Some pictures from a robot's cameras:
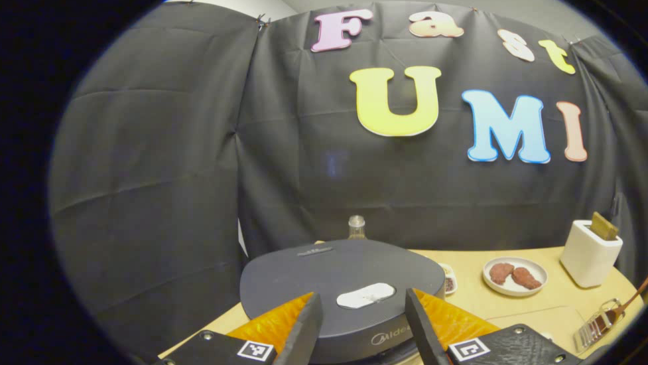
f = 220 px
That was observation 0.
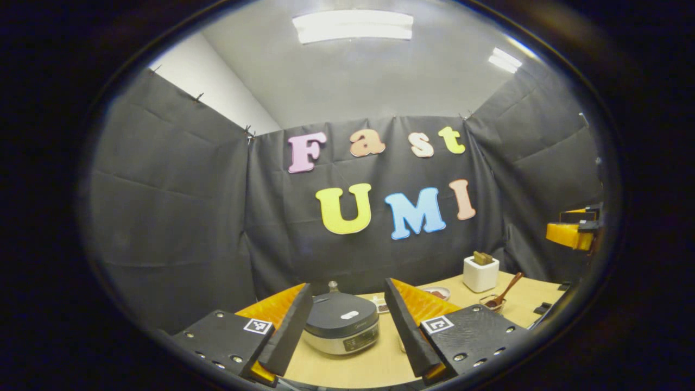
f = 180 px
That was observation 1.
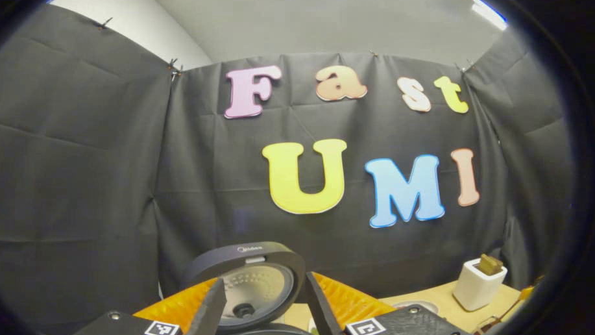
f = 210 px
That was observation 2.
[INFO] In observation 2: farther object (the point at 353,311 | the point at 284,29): the point at 284,29
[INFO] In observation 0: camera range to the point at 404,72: 26.2 inches
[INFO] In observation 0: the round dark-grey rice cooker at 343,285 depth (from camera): 7.3 inches
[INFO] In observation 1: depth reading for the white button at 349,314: 14.8 inches
